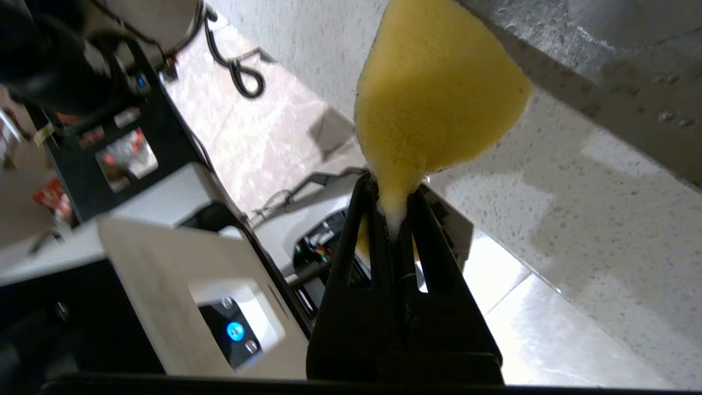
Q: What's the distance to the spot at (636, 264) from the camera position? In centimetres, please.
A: About 22.1 cm.
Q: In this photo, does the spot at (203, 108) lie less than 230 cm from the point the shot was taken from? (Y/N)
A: Y.
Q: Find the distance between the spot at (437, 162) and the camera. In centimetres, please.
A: About 10.6 cm.
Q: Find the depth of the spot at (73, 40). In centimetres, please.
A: About 36.2 cm.
